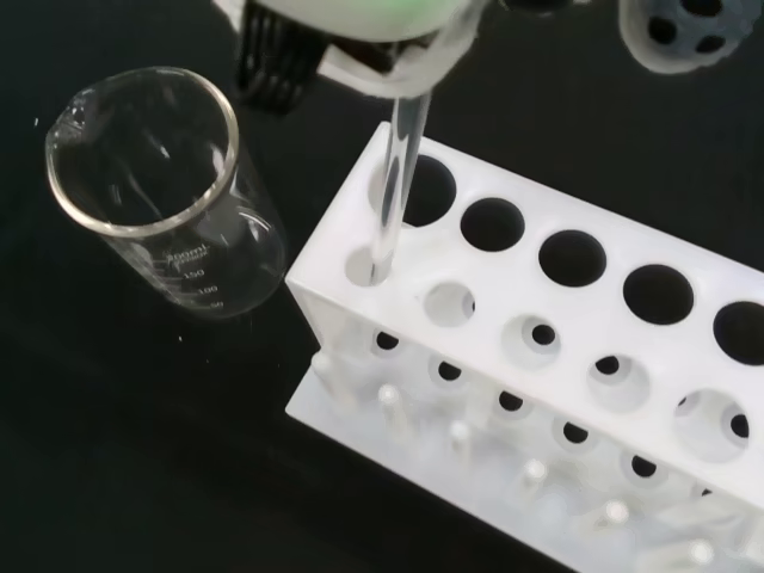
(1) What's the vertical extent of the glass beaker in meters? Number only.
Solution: 0.097
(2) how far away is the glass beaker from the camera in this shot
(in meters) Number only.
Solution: 0.304
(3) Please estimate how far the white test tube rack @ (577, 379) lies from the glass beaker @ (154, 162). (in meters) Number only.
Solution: 0.191
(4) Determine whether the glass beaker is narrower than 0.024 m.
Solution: No
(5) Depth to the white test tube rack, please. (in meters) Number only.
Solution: 0.226
